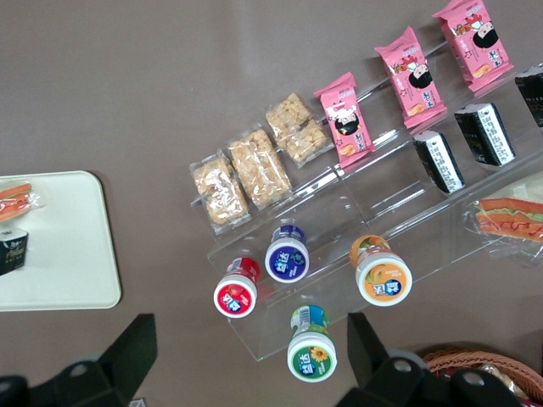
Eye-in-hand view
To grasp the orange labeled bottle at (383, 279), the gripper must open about 51 mm.
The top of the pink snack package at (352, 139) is 66 mm above the table.
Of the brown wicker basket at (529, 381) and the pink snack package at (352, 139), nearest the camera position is the pink snack package.
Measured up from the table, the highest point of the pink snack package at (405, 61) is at 67 mm.
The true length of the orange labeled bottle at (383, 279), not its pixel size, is 87 mm.
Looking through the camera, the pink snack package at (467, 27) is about 431 mm away.
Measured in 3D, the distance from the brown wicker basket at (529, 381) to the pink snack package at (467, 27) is 570 mm.
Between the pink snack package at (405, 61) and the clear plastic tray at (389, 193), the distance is 205 mm.
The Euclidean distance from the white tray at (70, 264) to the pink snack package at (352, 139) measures 561 mm.
